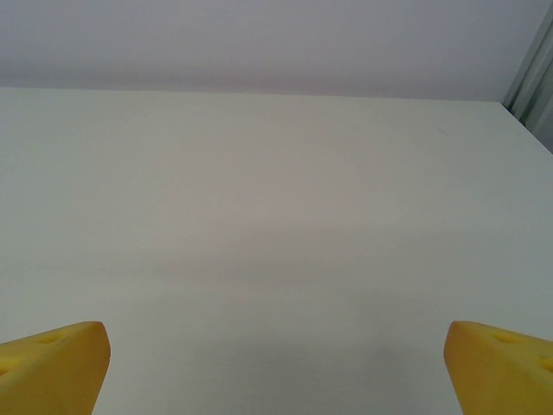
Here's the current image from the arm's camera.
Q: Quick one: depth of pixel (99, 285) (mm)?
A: The depth of pixel (99, 285) is 213 mm.
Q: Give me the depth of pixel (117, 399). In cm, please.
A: The z-distance from the camera to pixel (117, 399) is 16 cm.
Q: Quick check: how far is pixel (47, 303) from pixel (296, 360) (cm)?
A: distance from pixel (47, 303) to pixel (296, 360) is roughly 15 cm
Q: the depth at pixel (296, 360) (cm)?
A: From the lens, pixel (296, 360) is about 18 cm away.
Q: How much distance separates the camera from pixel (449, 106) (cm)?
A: Pixel (449, 106) sits 40 cm from the camera.
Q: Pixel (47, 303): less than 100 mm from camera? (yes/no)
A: No.
